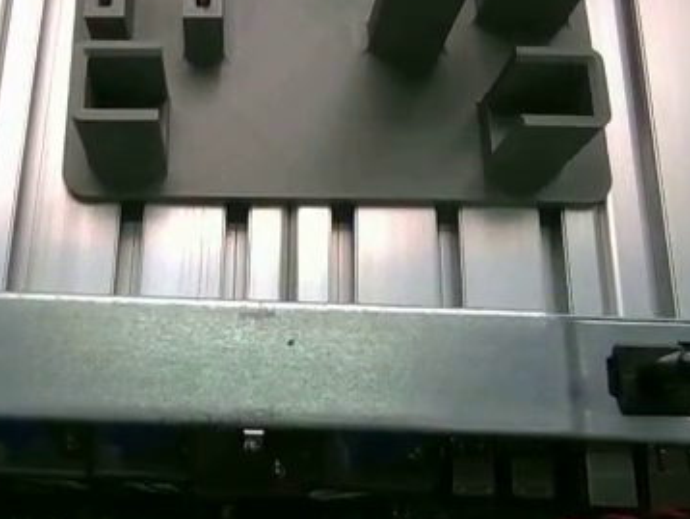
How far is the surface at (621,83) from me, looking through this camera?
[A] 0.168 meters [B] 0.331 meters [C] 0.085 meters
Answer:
B
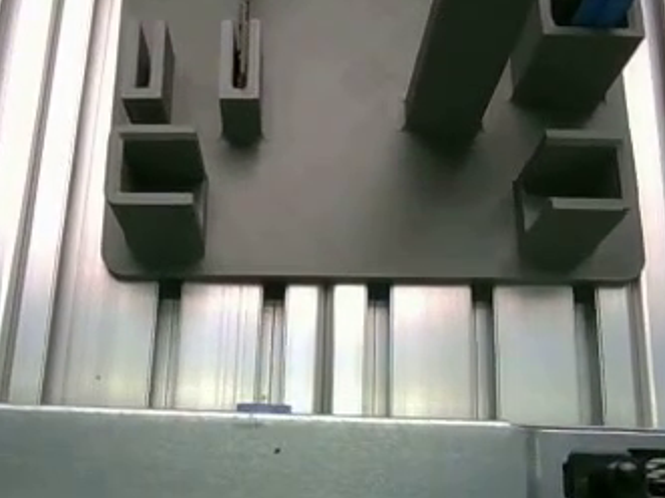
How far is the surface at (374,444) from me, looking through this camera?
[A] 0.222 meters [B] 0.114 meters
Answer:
B
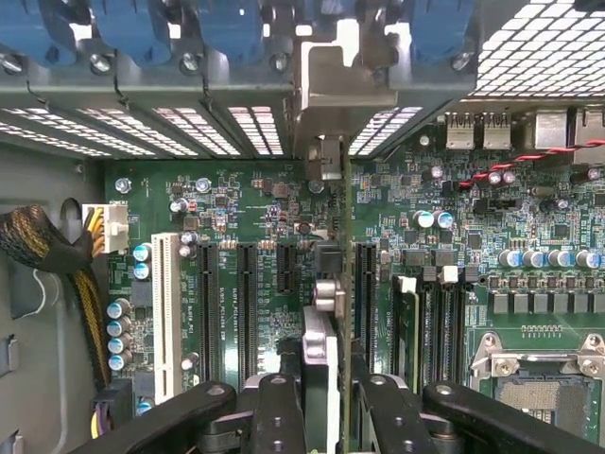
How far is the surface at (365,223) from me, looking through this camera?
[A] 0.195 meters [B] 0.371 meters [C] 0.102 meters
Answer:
A
